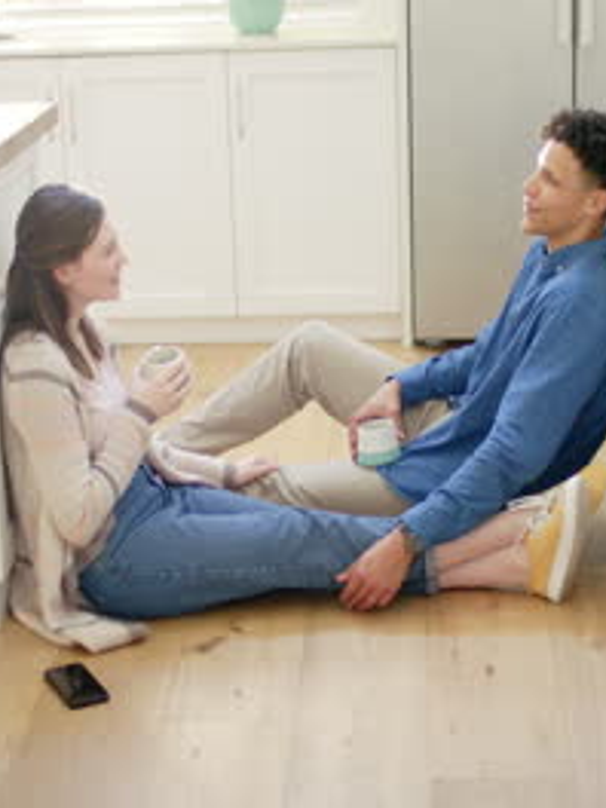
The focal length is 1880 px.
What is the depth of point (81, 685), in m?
3.092
